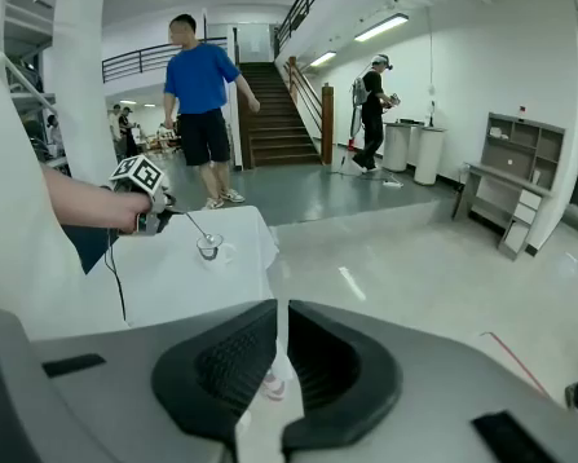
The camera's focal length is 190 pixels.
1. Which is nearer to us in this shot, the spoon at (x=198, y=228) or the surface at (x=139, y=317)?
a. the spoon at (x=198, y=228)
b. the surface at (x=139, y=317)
b
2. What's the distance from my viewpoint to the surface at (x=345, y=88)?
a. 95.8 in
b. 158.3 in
b
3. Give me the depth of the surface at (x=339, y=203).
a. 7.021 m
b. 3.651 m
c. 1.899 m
c
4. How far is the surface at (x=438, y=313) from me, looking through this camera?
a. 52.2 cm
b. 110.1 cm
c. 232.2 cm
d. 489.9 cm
b
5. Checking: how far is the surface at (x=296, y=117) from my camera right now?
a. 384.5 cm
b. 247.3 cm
a
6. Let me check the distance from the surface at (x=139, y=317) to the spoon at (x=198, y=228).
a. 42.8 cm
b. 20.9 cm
a
